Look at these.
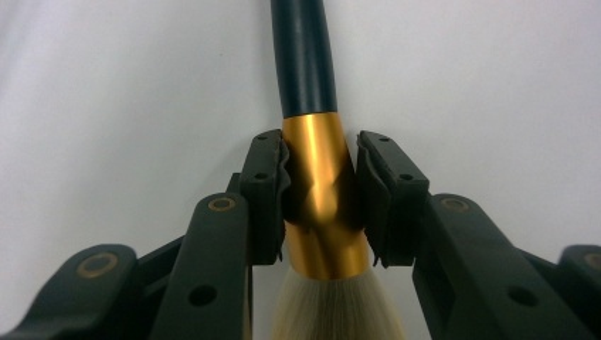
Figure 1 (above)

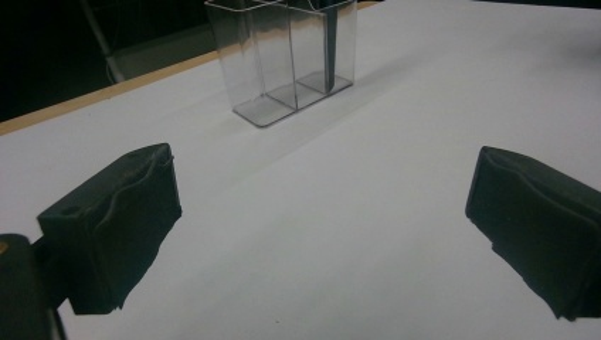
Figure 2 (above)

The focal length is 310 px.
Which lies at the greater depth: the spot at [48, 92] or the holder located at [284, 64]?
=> the spot at [48, 92]
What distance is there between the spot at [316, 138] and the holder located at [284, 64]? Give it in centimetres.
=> 7.0 cm
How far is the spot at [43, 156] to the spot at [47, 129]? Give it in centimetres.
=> 6.2 cm
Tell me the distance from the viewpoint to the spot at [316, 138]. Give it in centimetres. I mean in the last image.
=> 27.0 cm
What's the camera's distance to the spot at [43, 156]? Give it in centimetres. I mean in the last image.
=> 28.6 cm
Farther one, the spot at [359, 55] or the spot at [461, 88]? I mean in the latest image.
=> the spot at [359, 55]
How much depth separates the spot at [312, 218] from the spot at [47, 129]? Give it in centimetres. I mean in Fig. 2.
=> 13.0 cm
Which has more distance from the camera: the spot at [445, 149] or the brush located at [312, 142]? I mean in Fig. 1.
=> the spot at [445, 149]
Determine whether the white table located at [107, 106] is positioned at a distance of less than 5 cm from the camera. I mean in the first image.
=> nope
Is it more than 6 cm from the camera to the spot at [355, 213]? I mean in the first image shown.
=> yep
